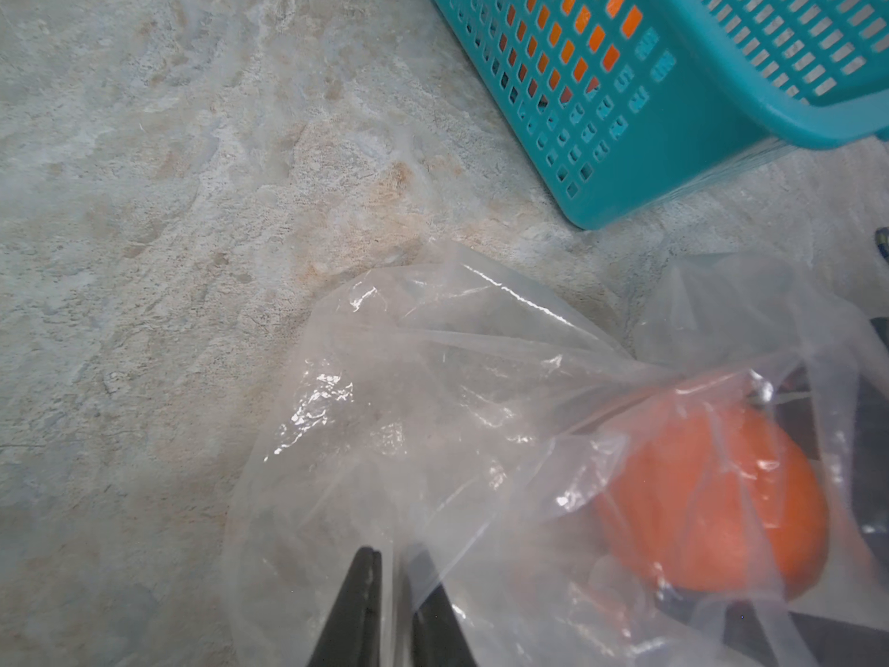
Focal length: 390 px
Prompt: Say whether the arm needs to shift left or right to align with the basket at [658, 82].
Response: right

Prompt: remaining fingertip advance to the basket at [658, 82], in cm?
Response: 11 centimeters

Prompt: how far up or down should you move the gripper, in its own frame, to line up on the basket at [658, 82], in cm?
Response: 10 centimeters up

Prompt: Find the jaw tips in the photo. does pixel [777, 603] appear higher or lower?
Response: lower

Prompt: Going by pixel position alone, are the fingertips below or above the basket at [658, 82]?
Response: below

